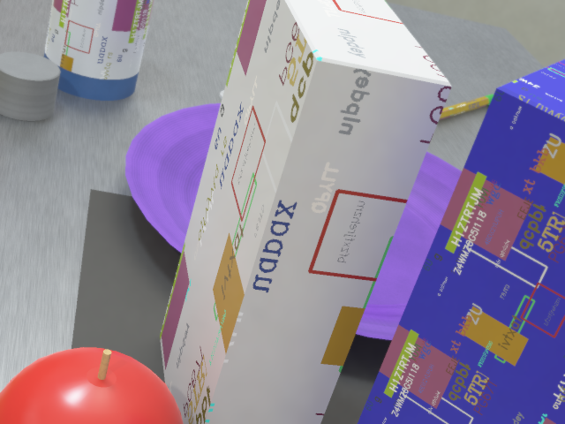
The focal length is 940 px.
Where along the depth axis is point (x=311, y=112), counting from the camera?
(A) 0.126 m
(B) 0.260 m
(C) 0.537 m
(B) 0.260 m
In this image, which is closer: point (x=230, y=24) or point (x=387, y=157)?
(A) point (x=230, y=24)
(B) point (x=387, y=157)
(B) point (x=387, y=157)
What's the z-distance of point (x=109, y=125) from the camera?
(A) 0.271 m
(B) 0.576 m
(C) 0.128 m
(B) 0.576 m
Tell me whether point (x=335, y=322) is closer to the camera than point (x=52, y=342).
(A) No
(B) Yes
(B) Yes
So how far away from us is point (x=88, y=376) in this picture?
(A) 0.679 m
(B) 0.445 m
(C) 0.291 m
(C) 0.291 m
